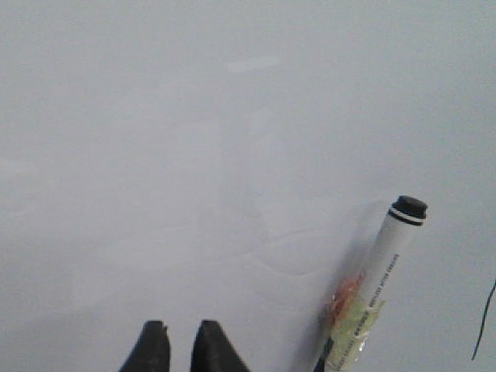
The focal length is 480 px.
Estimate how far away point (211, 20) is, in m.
0.173
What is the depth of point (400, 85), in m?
0.206
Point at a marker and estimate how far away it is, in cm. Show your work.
Pixel: (354, 311)
Opposite edges: (334, 299), (376, 319)
Apparent size = √((376 - 334)² + (319 - 299)²) = 47 px
Actual size ≈ 2.3 cm
Distance = focal length · actual size / apparent size = 480 · 2.3 / 47 = 23.5 cm
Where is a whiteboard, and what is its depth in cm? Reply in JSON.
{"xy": [92, 170], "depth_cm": 18.5}
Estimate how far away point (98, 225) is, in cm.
19.6
